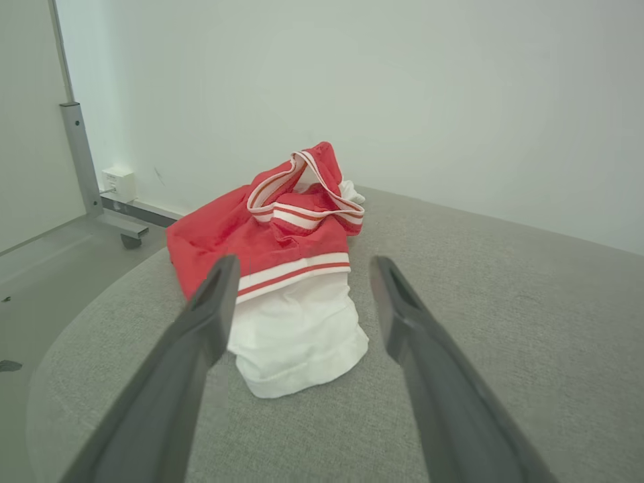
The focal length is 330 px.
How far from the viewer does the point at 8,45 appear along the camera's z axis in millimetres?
602

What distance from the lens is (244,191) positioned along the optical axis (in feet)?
1.274

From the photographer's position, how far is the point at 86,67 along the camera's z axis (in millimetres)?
803

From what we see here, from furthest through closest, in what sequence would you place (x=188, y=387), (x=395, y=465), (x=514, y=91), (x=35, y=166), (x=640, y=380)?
(x=35, y=166) > (x=514, y=91) > (x=640, y=380) > (x=395, y=465) > (x=188, y=387)

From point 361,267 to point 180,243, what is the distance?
0.178 m

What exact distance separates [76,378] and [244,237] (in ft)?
0.555

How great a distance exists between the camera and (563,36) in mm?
553

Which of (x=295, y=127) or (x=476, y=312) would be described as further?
(x=295, y=127)

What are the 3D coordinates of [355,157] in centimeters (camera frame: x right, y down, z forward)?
(7.3, -18.3, 72.8)

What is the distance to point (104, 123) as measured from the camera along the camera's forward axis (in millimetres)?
886

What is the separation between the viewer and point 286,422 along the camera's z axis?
0.199 meters

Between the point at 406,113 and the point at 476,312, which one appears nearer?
the point at 476,312

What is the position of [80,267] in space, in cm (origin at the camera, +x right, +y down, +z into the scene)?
(-65.1, 6.8, 81.0)

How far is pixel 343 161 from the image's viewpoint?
2.421 feet

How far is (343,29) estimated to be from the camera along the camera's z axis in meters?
0.637

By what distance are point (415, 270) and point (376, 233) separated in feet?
0.255

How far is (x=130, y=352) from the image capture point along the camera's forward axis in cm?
23.3

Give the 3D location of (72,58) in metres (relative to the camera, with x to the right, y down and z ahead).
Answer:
(-0.634, -0.470, 0.769)

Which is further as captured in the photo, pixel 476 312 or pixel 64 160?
pixel 64 160

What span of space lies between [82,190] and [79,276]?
0.230 meters

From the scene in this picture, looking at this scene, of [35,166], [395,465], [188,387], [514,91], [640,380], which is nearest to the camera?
[188,387]

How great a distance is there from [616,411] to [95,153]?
1210mm

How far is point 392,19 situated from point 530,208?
44.7 cm
